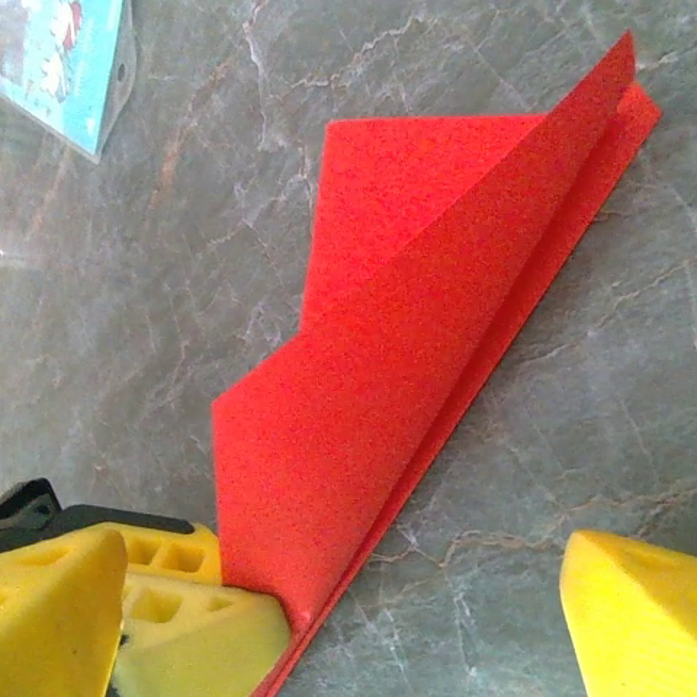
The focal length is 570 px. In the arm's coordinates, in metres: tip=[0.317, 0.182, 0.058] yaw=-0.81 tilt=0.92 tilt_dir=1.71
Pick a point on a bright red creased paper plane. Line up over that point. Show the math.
Bright red creased paper plane: pixel (440, 305)
Going straight down, the gripper lands at: (491, 509)
Error right in the image ≈ 0.004 m
Error up in the image ≈ 0.043 m
Image right, in the arm's axes = (cos(yaw), sin(yaw)) = (cos(-0.81), sin(-0.81)) = (0.689, -0.724)
Image up, in the arm's axes = (-sin(yaw), cos(yaw)) = (0.724, 0.689)
Move = error right * image right + error up * image up = 0.004 * (0.689, -0.724) + 0.043 * (0.724, 0.689) = (0.034, 0.027) m
Target = tip + move = (0.317, 0.182) + (0.034, 0.027) = (0.351, 0.209) m
Distance to move = sqrt(0.034^2 + 0.027^2) = 0.043 m
Lined up to begin with (within 0.02 m)? 0.043 >= 0.02, so no
